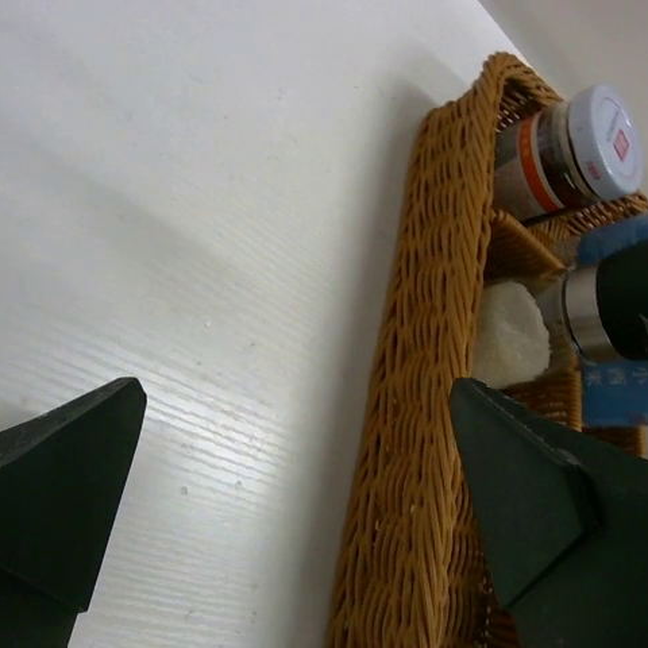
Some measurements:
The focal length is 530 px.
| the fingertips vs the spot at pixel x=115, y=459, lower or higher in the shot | higher |
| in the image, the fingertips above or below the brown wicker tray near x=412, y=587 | above |
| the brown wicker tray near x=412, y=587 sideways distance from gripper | right 43 millimetres |
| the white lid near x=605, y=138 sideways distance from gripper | right 157 millimetres |
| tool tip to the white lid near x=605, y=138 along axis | 167 millimetres |
